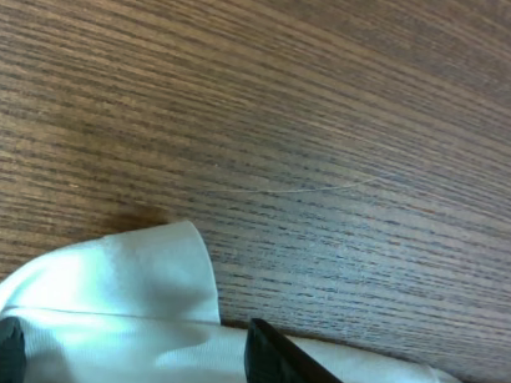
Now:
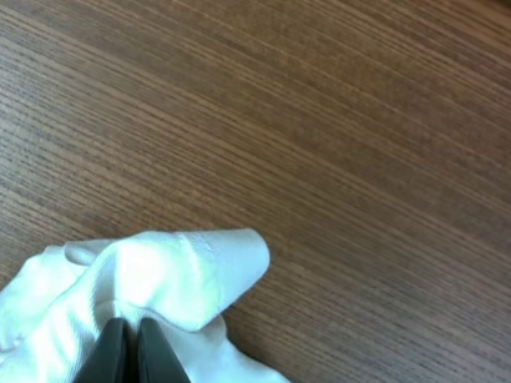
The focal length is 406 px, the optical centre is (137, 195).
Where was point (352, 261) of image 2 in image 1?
[325, 153]
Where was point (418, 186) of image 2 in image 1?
[386, 27]
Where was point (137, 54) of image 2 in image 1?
out of view
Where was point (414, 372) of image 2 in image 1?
[413, 274]
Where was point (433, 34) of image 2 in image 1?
out of view
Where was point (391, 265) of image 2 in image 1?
[372, 145]
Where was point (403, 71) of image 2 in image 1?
out of view
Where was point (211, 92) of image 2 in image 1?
out of view
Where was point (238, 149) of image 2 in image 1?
[135, 10]
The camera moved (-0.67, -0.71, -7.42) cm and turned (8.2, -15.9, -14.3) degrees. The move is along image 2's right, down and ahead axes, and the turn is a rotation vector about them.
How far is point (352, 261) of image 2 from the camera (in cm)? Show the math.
In image 1: (325, 153)
Lens distortion: small
Corrected for the turn = (325, 153) rotated by (-8.2, 15.9, 14.3) degrees = (485, 282)
Shift in x = 485 − 352 = 133 px
Pixels from centre = 485 − 137 = 348 px
Depth = (focal length × move right − pixels from centre × move ahead) / shift = (406 × (-0.67) − 348 × (-7.42)) / 133 = (-272.02 − (-2582.16)) / 133 = 2310.14 / 133 = 17.4 cm
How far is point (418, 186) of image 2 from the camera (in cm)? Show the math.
In image 1: (386, 27)
Lens distortion: small
Corrected for the turn = (386, 27) rotated by (-8.2, 15.9, 14.3) degrees = (599, 152)
Shift in x = 599 − 418 = 181 px
Pixels from centre = 599 − 137 = 462 px
Depth = (focal length × move right − pixels from centre × move ahead) / shift = (406 × (-0.67) − 462 × (-7.42)) / 181 = (-272.02 − (-3428.04)) / 181 = 3156.02 / 181 = 17.4 cm
